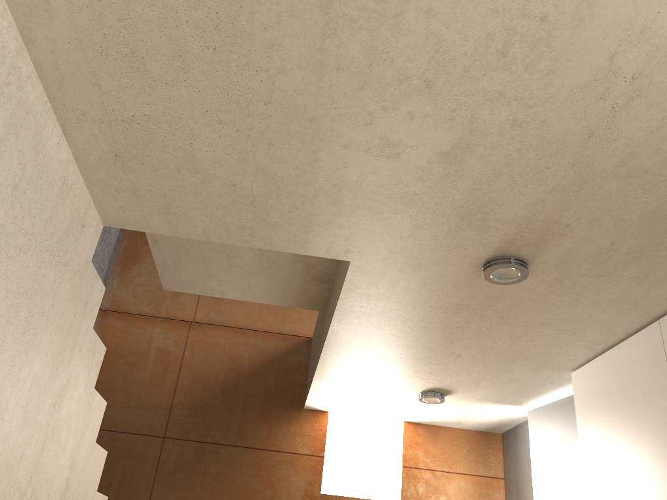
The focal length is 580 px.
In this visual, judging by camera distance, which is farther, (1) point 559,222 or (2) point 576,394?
(2) point 576,394

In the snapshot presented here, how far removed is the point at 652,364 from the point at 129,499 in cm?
347

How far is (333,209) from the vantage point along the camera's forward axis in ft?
6.69

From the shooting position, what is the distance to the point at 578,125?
1568 millimetres

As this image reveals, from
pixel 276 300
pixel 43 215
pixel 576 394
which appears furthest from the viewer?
pixel 276 300

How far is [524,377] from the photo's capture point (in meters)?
3.41

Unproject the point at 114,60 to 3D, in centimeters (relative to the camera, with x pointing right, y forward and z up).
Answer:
(-58, 152, 50)

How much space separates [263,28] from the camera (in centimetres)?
139

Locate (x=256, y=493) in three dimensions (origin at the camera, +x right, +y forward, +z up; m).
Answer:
(-0.56, 4.20, -1.77)

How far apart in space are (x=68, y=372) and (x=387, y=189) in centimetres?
136

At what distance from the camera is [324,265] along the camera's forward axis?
306 centimetres

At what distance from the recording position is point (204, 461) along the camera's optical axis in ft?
14.0

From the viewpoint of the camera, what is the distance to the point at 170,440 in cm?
430

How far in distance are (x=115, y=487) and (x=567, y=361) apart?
10.4 feet

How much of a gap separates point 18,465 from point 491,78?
1.83 meters

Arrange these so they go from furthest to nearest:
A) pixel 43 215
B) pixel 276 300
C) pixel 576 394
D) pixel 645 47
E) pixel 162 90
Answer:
pixel 276 300 → pixel 576 394 → pixel 43 215 → pixel 162 90 → pixel 645 47

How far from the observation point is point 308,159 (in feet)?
5.93

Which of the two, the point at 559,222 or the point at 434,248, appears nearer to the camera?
the point at 559,222

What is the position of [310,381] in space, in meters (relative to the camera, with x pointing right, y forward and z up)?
(-0.17, 4.14, -0.94)

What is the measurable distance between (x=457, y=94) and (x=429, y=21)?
9.6 inches

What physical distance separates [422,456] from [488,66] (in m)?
3.69

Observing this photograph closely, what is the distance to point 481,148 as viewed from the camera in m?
1.69
